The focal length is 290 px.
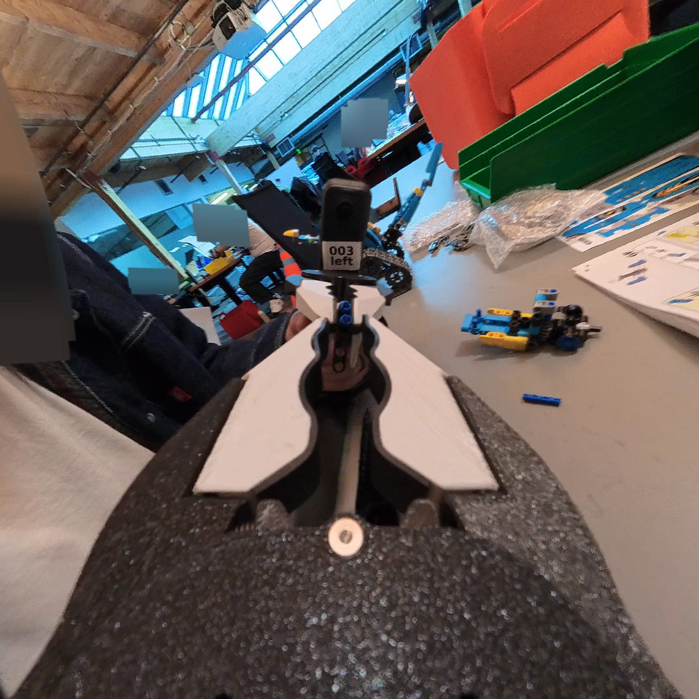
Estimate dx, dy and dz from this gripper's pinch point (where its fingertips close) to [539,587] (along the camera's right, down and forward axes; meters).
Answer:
(0.030, 0.052, -0.107)

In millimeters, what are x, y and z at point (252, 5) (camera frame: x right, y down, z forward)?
(-1158, -4105, 3501)

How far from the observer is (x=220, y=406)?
0.084m

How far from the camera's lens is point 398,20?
487.5 cm

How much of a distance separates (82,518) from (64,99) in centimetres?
579.2

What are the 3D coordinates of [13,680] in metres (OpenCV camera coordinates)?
(-0.203, 0.200, 0.177)

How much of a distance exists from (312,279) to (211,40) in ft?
17.641

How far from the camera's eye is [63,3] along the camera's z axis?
9.374ft

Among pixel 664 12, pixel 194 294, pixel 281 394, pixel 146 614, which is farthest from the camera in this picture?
pixel 194 294

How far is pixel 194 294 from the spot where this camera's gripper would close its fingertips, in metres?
4.777

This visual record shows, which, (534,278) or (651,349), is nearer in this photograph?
(651,349)

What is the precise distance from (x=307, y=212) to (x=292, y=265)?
1.427m

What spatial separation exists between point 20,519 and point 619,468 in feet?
1.291

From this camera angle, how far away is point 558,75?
1.683 feet

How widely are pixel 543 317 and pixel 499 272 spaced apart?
0.162 metres

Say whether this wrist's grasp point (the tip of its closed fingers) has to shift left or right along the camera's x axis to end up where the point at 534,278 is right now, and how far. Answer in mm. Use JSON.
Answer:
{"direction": "right", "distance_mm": 209}

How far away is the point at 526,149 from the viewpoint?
0.397 m

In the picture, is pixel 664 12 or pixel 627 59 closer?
pixel 627 59

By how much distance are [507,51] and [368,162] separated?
2.655 metres

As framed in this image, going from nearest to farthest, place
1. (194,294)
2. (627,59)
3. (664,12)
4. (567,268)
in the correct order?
(567,268) < (627,59) < (664,12) < (194,294)

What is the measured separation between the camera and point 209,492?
6.3cm

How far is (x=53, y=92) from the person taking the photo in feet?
11.609

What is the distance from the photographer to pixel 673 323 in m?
0.205

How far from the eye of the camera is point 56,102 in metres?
3.567

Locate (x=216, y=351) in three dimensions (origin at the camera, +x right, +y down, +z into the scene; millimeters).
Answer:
(-200, 3, 442)

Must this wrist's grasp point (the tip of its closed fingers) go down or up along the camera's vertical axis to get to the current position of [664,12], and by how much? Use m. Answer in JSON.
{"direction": "up", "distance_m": 0.707}
